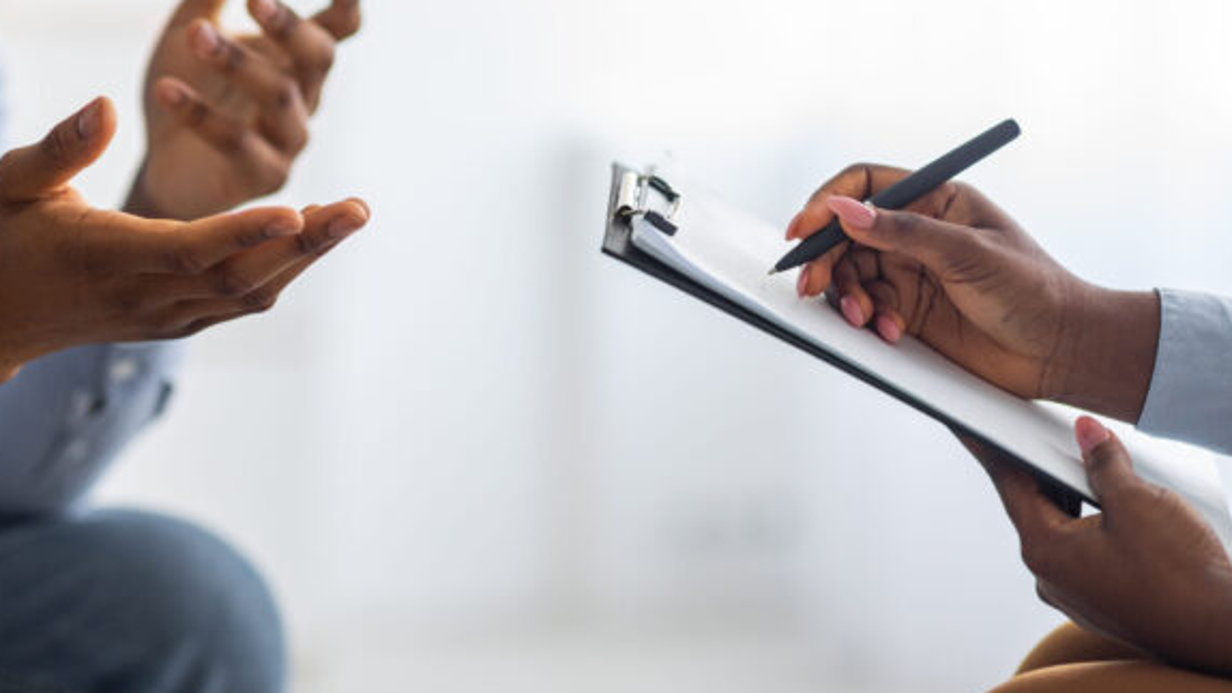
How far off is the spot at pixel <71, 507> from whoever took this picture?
About 124.2 centimeters.

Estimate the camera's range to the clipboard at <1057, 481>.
Estimated at 79.1 centimeters.

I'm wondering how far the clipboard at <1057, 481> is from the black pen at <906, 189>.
About 16.7 centimeters.

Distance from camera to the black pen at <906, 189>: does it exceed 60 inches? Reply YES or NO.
NO

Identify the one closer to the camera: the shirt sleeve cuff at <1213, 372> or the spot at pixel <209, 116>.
That's the shirt sleeve cuff at <1213, 372>.

